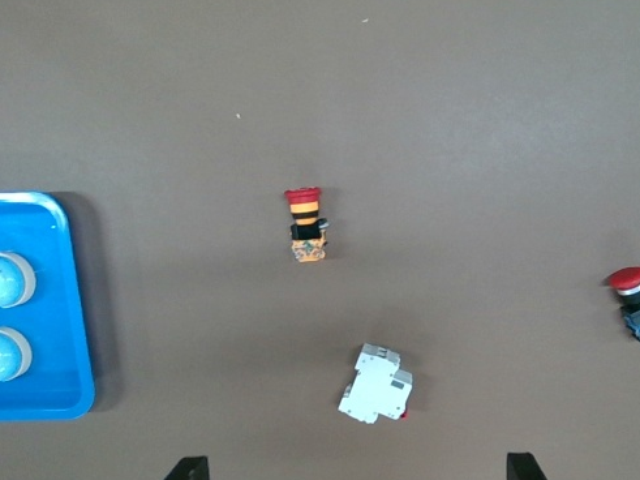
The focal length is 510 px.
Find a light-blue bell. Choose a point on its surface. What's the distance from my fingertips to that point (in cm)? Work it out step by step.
Where the fingertips would meet: pixel (358, 463), depth ≈ 16.4 cm
Light-blue bell: pixel (1, 274), depth ≈ 55.5 cm
Forward = object depth - fingertip depth = 55.5 - 16.4 = 39.1 cm
Right of the fingertips ≈ -42.2 cm
Down from the fingertips ≈ -6.6 cm
Straight-line distance = √(forward² + right² + down²) = √(39.1² + (-42.2)² + (-6.6)²) = 57.9 cm
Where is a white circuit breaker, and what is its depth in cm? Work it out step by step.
Position in the image: (378, 391)
Opposite edges: (366, 422), (394, 353)
Size in pixels = √((394 - 366)² + (422 - 353)²) = 74 px
Physical size ≈ 8.3 cm
Distance = focal length · physical size / size in pixels = 510 · 8.3 / 74 = 57.2 cm
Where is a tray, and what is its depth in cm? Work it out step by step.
Position in the image: (28, 225)
Opposite edges: (33, 192), (33, 419)
Size in pixels = 419 - 192 = 227 px
Physical size ≈ 26.5 cm
Distance = focal length · physical size / size in pixels = 510 · 26.5 / 227 = 59.5 cm
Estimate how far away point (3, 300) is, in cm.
56.3
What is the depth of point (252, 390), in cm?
59.9
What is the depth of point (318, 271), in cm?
56.8
